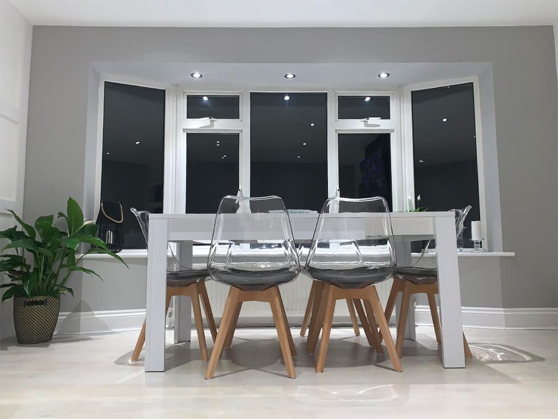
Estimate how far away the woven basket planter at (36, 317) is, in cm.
271.3
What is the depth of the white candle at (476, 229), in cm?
344.1
